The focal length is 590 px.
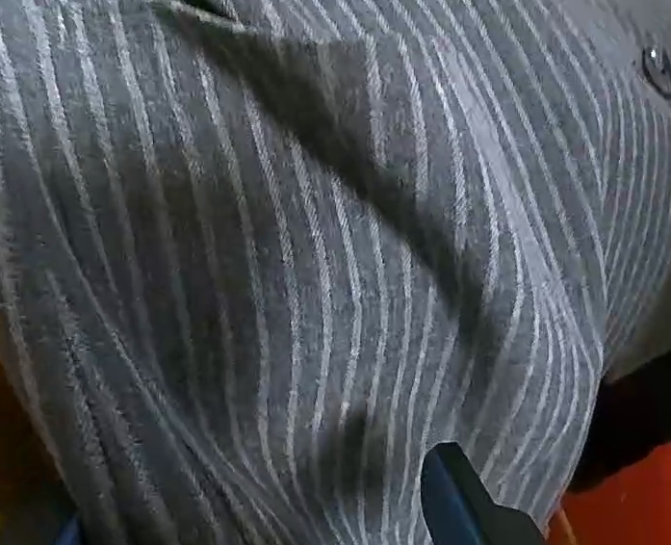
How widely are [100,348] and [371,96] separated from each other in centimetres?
6.5

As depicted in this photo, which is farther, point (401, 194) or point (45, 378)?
point (401, 194)

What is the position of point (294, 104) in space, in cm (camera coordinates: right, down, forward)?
(-0.7, -3.1, 10.5)

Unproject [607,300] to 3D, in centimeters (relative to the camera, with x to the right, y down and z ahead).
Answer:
(9.1, 0.8, 18.3)

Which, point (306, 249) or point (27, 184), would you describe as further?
point (306, 249)

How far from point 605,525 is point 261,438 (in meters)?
0.641

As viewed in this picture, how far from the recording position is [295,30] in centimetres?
11.6

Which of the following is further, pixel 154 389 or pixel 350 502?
pixel 350 502

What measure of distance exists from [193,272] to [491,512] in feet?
0.212

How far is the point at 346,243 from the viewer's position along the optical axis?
113 millimetres

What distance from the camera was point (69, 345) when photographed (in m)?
0.086

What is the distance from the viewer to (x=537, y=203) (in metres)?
0.148

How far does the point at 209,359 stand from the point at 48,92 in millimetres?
56

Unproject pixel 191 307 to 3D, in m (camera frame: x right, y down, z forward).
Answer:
(-0.025, 0.006, 0.102)

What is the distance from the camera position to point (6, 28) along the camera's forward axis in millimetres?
95

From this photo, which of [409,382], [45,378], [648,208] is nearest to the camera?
[45,378]

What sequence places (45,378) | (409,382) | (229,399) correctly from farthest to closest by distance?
(409,382) > (229,399) > (45,378)

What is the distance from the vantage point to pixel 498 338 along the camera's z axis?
5.20 inches

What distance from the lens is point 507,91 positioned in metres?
0.145

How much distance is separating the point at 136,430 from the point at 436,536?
0.180 ft

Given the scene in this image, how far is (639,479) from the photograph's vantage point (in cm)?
63.0

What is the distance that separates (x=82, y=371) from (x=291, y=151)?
5.3cm

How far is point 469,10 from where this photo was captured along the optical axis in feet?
0.475
